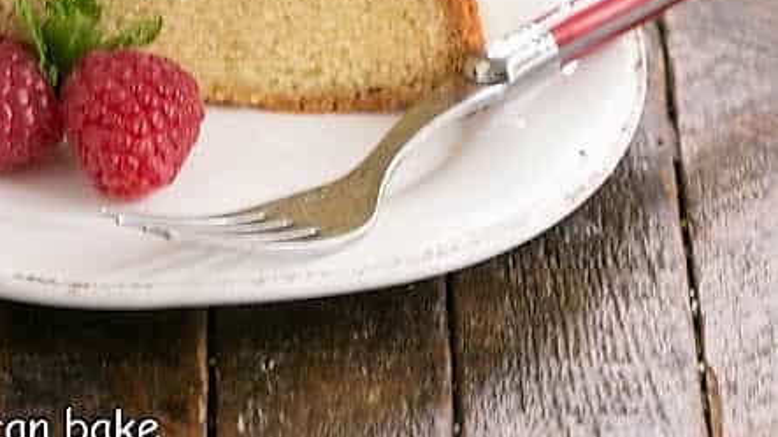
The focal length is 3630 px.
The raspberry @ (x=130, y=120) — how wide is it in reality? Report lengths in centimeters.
2.3 cm.
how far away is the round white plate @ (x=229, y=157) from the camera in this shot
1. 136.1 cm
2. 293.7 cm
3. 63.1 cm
3.
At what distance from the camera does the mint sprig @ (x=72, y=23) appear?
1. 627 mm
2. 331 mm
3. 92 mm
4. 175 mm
1.
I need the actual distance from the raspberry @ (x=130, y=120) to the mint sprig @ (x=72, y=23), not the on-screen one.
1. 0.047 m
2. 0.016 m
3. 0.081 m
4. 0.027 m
4.
